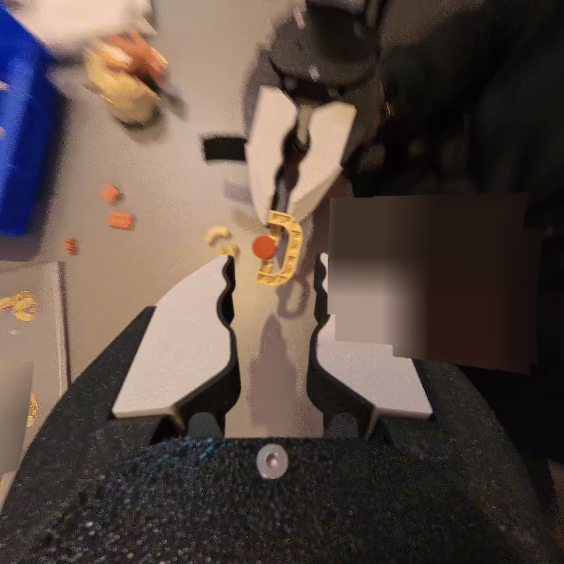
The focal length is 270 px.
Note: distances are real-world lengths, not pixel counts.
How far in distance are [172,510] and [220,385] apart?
28 mm

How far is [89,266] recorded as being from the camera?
28.0 cm

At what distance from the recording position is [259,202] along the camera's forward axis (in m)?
0.178

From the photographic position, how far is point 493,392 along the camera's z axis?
26.6cm

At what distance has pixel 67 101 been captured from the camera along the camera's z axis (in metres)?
0.307

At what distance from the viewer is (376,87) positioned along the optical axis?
0.577ft

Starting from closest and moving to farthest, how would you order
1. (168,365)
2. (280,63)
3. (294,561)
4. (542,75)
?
(294,561) → (168,365) → (280,63) → (542,75)

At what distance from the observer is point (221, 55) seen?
320mm

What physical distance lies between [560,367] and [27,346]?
1.538ft

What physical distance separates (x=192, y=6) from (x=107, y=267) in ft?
1.120

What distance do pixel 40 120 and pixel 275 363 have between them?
352mm

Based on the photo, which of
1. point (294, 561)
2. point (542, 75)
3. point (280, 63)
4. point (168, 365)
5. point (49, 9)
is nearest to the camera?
point (294, 561)

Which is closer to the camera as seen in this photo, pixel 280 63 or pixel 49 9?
pixel 280 63

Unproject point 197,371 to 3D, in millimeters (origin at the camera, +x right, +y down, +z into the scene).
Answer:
(-22, 23, 70)

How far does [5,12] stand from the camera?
238mm

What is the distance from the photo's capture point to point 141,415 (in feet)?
0.196

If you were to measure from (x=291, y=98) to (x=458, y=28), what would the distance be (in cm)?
25.0

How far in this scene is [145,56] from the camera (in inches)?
10.58

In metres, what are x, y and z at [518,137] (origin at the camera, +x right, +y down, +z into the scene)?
(0.206, -0.126, 0.236)

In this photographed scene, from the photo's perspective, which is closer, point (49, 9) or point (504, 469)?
point (504, 469)

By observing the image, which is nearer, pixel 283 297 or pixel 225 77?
pixel 283 297

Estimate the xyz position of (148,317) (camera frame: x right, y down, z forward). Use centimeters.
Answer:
(-4.4, 1.1, 8.6)

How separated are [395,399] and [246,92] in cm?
20.1
